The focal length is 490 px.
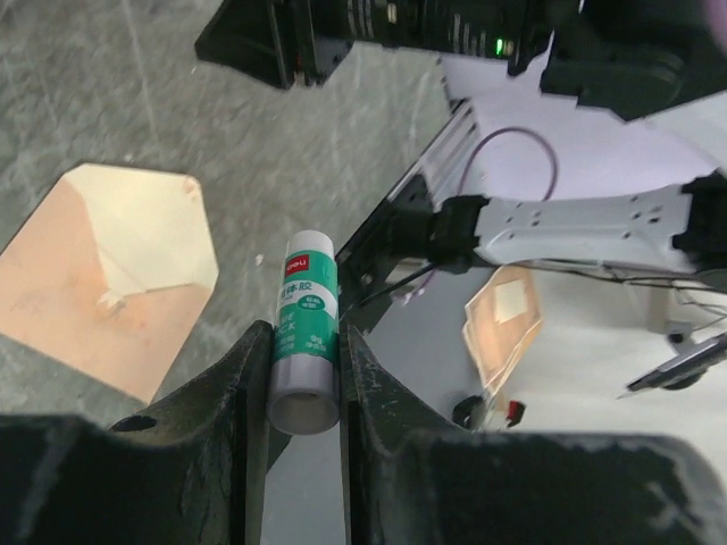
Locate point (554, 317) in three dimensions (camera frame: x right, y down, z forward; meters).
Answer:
(0.510, 0.120, 1.346)

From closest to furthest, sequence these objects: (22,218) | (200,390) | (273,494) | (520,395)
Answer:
(200,390)
(22,218)
(273,494)
(520,395)

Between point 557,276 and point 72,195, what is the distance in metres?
1.115

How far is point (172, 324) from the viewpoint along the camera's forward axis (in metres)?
0.414

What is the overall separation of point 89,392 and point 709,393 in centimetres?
144.5

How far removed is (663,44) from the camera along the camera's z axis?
0.210m

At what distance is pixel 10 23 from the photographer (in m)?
0.299

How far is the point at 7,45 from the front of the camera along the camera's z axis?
29.9 centimetres

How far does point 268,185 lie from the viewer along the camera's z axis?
48.8cm

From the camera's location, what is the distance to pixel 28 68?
1.014 ft

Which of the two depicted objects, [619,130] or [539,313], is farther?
[539,313]

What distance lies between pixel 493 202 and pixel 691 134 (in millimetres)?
284

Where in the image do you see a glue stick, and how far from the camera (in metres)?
(306, 323), 0.136 metres

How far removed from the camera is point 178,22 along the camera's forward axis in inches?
15.45

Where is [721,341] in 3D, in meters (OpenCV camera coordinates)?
(0.496, 0.096, 0.709)

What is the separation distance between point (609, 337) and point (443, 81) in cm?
89.9

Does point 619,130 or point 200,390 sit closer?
point 200,390

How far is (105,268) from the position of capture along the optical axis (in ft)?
1.187
